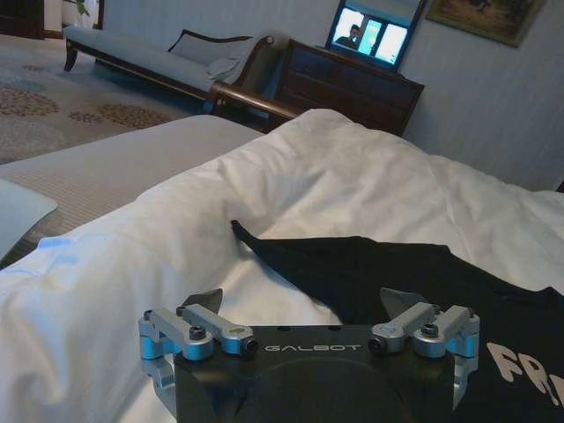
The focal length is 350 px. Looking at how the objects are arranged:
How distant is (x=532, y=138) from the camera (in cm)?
311.7

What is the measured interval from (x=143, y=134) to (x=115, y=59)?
2.360 m

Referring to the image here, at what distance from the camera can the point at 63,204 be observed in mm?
670

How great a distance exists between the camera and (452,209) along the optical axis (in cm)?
78.7

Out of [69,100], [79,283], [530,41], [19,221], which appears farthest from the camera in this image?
[530,41]

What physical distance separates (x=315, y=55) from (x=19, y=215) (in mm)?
2743

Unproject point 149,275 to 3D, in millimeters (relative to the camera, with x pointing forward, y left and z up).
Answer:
(275, 106, -47)

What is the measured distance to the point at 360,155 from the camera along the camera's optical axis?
1.039m

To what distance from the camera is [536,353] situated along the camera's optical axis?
397mm

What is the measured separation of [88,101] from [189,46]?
49.73 inches

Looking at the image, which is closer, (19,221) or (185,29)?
(19,221)

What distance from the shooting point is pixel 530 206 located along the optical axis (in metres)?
1.172

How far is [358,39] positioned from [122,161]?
2.871m

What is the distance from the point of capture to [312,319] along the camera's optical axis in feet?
1.119

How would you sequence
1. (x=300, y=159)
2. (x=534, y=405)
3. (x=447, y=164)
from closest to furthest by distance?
(x=534, y=405) → (x=300, y=159) → (x=447, y=164)

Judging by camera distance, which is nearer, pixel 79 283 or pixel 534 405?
pixel 79 283

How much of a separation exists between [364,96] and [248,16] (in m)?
1.427

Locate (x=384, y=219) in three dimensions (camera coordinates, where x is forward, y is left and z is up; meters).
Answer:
(0.622, -0.181, -0.007)

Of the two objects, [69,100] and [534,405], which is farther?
[69,100]

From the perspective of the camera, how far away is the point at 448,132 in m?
3.264

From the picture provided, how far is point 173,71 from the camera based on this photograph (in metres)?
2.898

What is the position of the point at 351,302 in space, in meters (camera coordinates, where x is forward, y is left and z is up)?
(0.375, -0.073, -0.093)

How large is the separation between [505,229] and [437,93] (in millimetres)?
2778
